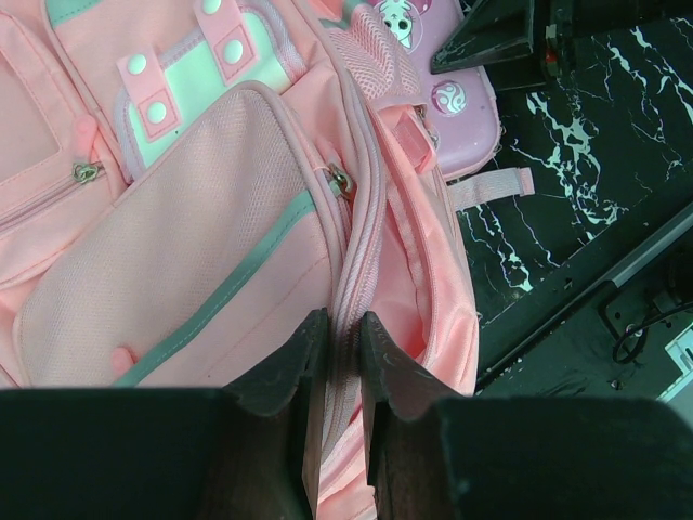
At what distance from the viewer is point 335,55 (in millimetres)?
219

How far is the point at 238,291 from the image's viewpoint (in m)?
0.195

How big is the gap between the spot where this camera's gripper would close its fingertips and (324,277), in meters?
0.020

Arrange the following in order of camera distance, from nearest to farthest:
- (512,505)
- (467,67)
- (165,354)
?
(512,505), (165,354), (467,67)

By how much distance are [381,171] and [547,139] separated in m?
0.315

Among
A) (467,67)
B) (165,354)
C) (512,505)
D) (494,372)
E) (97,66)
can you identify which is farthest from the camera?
(494,372)

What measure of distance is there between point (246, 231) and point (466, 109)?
22.7 cm

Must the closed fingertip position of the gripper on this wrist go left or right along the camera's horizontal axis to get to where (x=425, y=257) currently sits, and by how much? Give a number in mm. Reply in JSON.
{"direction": "right", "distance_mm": 45}

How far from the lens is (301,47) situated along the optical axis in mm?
229

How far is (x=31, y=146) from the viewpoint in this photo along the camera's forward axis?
0.945 feet

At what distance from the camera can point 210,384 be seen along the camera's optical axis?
19.8 cm

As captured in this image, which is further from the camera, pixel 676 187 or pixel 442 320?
pixel 676 187

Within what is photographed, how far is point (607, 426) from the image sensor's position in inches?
1.30

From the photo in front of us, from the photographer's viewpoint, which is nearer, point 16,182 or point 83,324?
point 83,324

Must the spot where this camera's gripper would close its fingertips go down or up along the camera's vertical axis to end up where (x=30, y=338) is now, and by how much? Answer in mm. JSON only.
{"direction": "down", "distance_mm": 25}

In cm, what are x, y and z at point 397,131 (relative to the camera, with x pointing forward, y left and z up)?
(26.1, -3.1, 8.2)

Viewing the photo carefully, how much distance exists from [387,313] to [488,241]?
0.205 metres

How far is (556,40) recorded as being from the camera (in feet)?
0.982

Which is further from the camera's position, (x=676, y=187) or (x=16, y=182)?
(x=676, y=187)

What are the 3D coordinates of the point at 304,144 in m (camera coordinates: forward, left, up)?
(0.176, 0.018, 0.050)

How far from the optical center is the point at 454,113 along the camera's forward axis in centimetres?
33.5

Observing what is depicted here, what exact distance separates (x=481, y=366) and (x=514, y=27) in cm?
27.9

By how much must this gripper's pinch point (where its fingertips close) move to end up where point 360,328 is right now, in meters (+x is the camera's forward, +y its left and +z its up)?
(-0.017, -0.006, -0.001)

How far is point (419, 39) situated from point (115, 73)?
22.6cm

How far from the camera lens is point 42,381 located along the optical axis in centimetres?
24.2

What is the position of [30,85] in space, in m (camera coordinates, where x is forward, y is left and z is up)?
(0.285, 0.217, 0.122)

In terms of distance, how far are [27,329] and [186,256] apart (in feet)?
0.384
